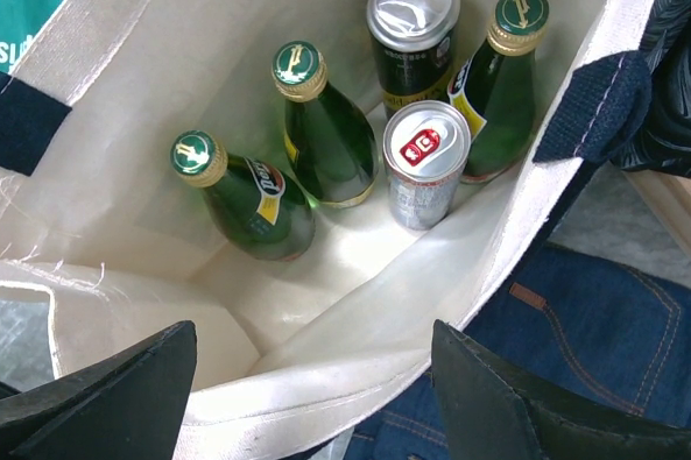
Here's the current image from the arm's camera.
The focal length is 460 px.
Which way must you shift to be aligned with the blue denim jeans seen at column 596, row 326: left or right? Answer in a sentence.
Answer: I'd say right.
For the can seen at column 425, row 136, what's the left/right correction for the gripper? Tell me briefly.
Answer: 2.5 in right, more or less.
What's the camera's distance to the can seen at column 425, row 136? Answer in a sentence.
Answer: It's about 10.8 in away.
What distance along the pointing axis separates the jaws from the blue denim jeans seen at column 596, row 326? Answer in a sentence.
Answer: That'd be 4.4 in.
